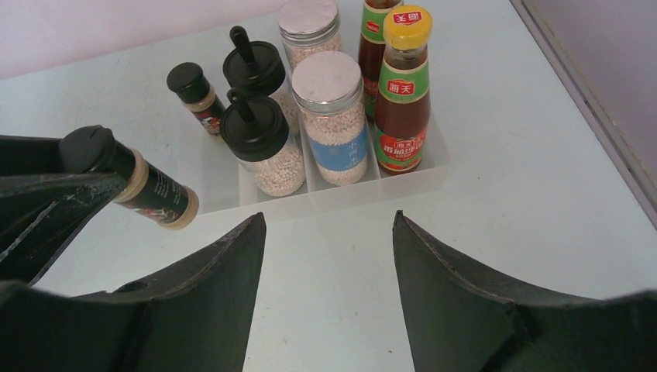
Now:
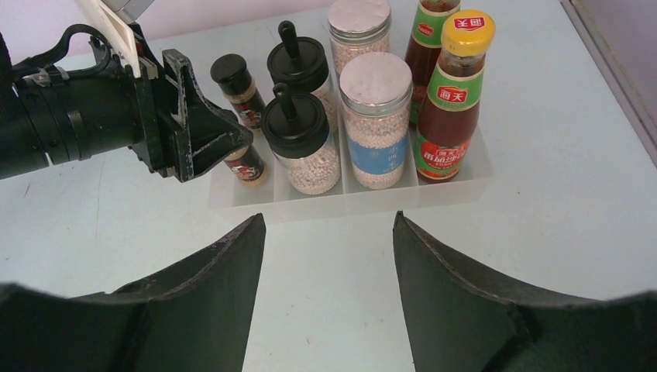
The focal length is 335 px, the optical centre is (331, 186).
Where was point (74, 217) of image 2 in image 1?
hidden
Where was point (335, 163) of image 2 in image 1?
[300, 163]
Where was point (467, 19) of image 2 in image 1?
[405, 14]
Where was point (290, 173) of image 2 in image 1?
[256, 176]
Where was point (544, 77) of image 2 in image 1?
[495, 66]
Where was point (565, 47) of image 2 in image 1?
[512, 36]
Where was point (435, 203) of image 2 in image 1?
[399, 194]
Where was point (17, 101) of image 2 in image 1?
moved
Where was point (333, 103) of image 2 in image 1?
[294, 105]
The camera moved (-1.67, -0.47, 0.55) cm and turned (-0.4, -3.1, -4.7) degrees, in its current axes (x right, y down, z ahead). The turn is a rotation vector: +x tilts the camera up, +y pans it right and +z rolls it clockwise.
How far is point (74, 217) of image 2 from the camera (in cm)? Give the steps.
Same point in image 1: hidden, so can't triangulate
Estimated depth ~ 43.7 cm
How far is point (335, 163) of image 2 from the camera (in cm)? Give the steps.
Same point in image 1: (300, 163)
Lens distortion: small
With the camera's turn undone = (300, 163) rotated by (0.4, 3.1, 4.7) degrees = (320, 159)
Parallax in x = 320 - 335 = -15 px
Pixels from centre = 320 - 331 = -11 px
Depth = (focal length * move right - pixels from centre * move ahead) / parallax = (335 * (-1.67) - (-11) * 0.55) / (-15) = (-559.45 - (-6.05)) / (-15) = -553.4 / (-15) = 36.9 cm
